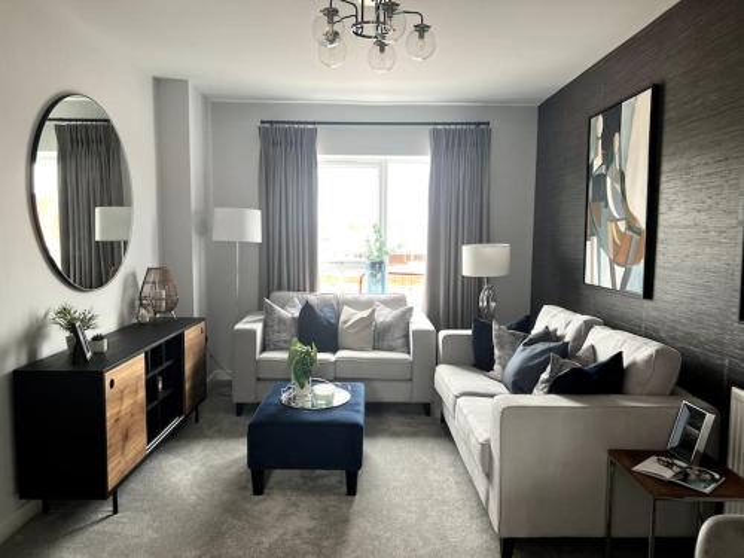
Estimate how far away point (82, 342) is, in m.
2.633
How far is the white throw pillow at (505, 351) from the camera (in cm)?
356.2
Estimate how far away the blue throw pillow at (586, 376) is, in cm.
245.3
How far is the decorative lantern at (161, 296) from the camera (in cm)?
383.4
